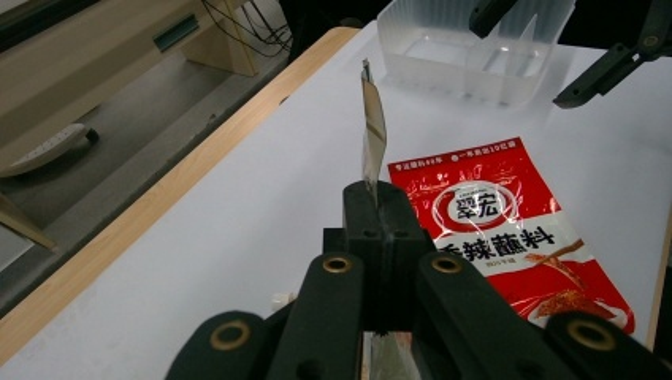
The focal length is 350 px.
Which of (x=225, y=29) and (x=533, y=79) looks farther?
(x=225, y=29)

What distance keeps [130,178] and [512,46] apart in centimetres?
148.6

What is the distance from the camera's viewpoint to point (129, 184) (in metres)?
1.429

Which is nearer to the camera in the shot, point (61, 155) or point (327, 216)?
point (327, 216)

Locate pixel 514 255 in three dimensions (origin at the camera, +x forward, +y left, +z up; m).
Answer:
(0.320, -0.166, -0.061)

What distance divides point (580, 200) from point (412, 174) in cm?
17.2

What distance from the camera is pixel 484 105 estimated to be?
465 millimetres

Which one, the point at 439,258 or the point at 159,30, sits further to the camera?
the point at 159,30

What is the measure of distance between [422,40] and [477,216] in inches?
14.49

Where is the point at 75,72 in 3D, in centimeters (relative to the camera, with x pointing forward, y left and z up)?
(116.2, 89.0, 40.3)

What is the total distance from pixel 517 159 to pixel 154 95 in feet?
6.290

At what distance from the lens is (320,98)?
0.542 m

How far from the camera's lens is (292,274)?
361 mm

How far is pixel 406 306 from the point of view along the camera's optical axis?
82mm

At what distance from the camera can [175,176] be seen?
1.709 feet

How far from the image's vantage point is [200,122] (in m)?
1.607

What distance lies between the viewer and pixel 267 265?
374 mm

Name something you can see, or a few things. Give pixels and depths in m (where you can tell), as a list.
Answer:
- clear plastic container [466, 48]
- red seasoning packet [507, 230]: 0.343 m
